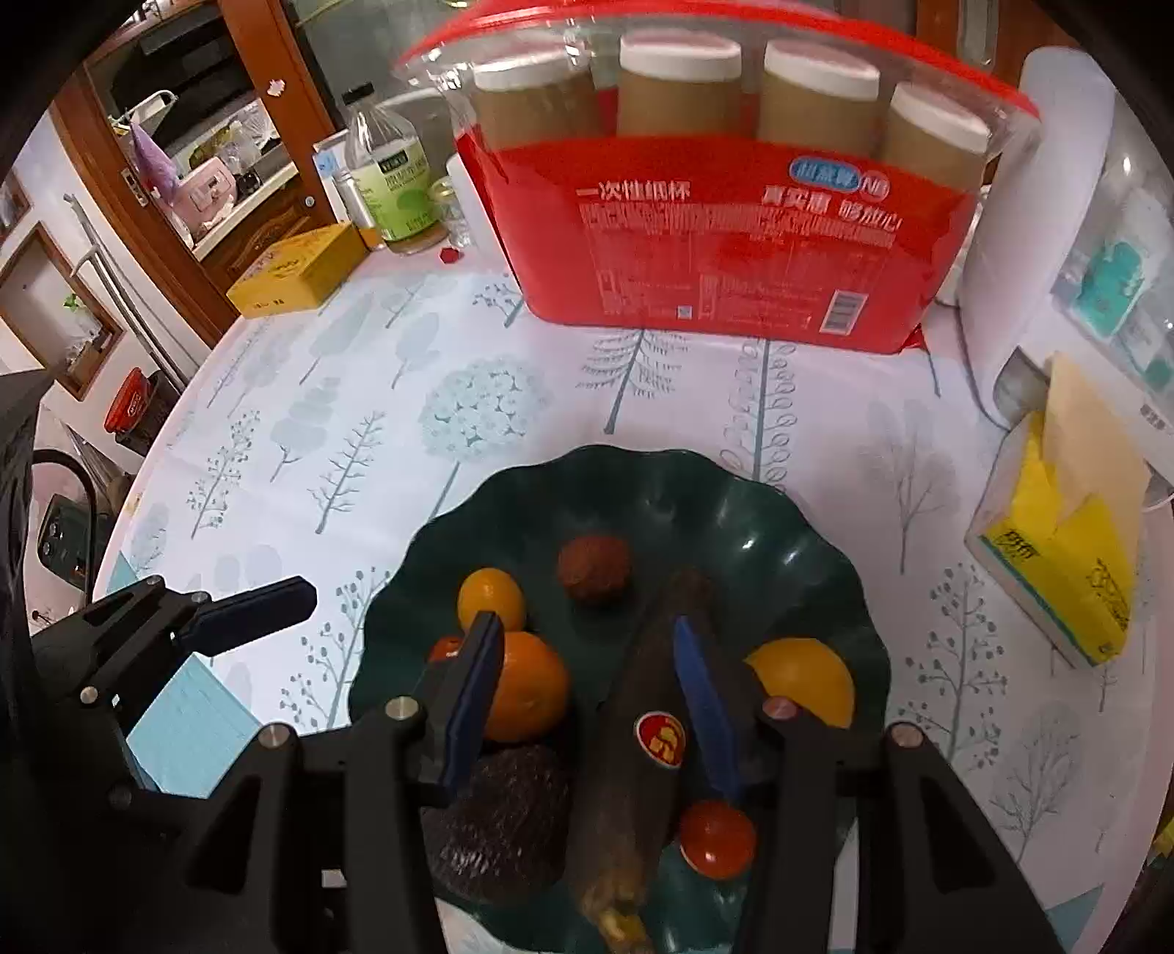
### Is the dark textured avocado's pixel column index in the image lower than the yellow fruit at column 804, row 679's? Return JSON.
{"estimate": "yes"}

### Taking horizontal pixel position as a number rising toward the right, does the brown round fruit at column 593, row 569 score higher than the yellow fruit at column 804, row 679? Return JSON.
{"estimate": "no"}

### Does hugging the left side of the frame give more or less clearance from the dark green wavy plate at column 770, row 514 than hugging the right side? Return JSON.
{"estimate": "more"}

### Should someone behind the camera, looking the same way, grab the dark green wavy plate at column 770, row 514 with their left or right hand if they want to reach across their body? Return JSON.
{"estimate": "left"}

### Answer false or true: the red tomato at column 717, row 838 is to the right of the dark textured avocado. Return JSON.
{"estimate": "true"}

